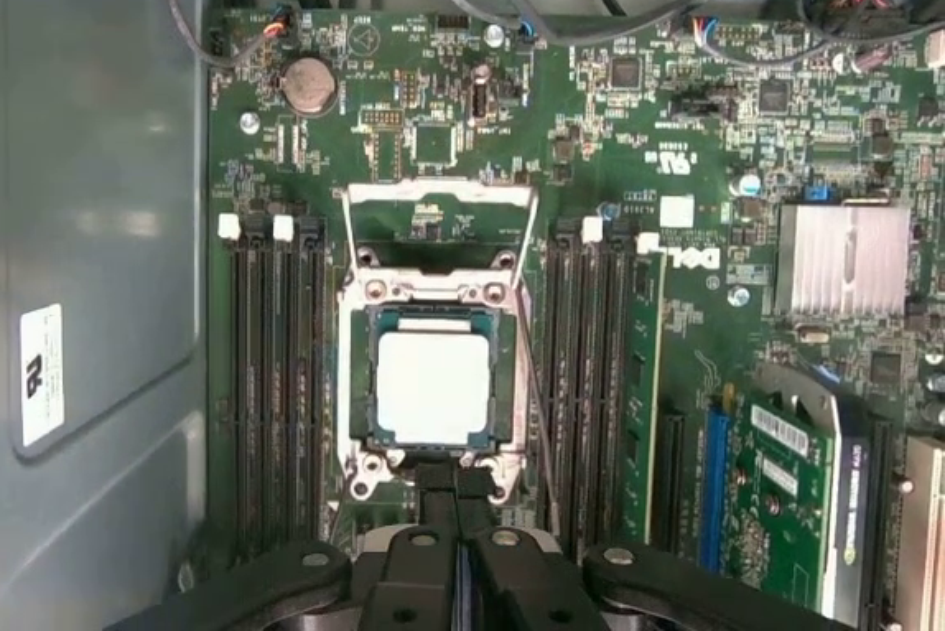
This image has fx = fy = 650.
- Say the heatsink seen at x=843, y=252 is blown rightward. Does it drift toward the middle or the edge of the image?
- the edge
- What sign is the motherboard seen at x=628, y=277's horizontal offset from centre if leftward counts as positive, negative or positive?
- negative
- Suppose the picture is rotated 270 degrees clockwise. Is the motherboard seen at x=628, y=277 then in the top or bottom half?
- top
